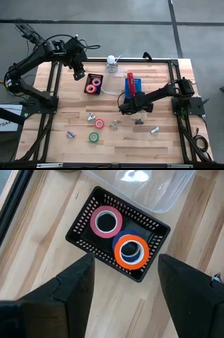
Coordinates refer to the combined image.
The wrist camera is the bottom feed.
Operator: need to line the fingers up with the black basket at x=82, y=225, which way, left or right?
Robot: left
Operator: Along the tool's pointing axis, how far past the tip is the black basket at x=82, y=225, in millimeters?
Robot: 251
